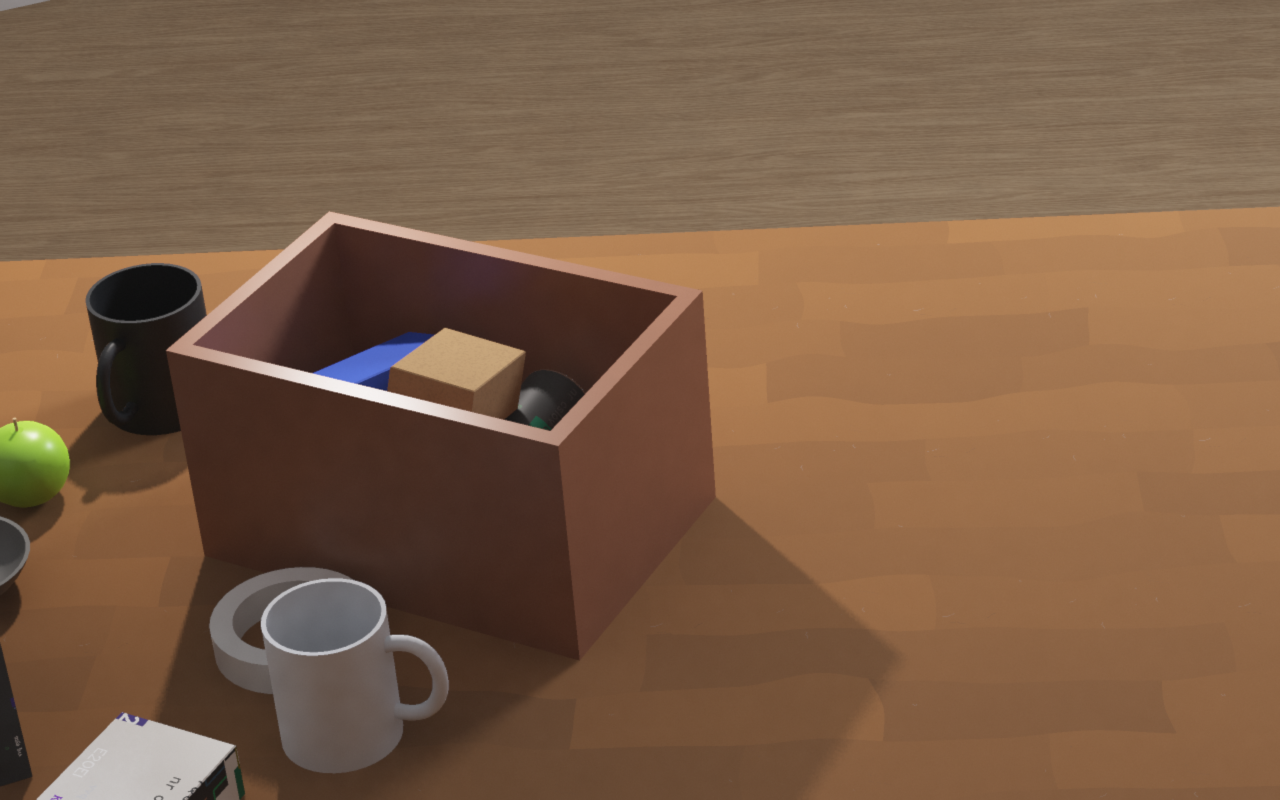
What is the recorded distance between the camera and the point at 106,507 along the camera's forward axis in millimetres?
2040

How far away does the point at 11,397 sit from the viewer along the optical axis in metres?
2.173

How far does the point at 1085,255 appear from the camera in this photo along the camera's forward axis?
224.3 cm

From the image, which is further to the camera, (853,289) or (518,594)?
(853,289)

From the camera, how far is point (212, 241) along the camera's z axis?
4258mm

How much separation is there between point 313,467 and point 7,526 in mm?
252

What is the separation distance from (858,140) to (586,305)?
2.493 m

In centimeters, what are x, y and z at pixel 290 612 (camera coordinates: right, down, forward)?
(-22.0, 13.4, 178.8)

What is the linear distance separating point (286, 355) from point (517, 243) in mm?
366

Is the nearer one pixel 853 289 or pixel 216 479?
pixel 216 479

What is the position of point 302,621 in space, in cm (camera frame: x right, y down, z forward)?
(-21.4, 14.0, 179.8)

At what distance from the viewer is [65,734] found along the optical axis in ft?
5.994

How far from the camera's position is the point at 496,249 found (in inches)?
77.64

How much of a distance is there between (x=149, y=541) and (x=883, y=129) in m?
2.572

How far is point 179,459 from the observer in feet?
6.843

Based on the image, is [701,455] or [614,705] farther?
[701,455]

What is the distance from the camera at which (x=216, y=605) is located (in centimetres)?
189.2
